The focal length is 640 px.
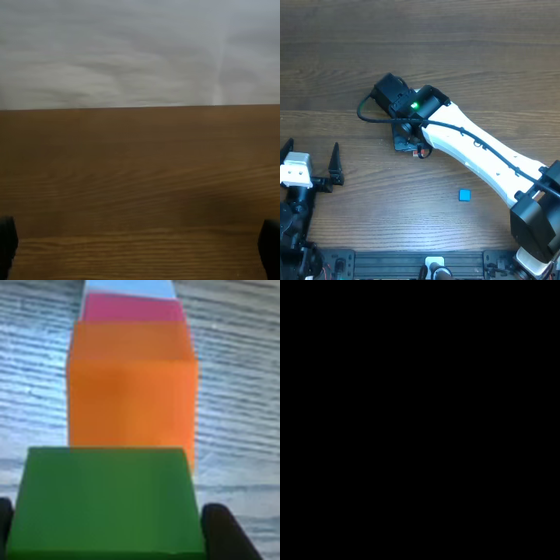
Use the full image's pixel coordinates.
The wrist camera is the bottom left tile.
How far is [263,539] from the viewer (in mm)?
238

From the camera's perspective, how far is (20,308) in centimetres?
19.6

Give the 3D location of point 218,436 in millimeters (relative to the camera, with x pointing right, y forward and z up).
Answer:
(26, 219, -5)

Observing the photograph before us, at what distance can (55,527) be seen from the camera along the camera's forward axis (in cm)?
9.0

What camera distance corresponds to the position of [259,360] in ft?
0.68

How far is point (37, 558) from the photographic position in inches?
3.41

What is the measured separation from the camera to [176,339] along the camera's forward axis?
0.446 feet

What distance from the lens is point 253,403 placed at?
8.43 inches

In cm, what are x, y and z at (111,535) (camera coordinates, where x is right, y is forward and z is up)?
(-0.4, 8.9, -1.6)

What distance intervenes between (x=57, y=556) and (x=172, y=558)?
0.01 metres

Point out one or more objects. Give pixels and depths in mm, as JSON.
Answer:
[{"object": "pale blue cube", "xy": [129, 281], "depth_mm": 179}, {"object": "orange cube", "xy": [134, 399], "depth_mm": 127}, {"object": "green cube", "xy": [105, 541], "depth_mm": 88}]

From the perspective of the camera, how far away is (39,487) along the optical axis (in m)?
0.10
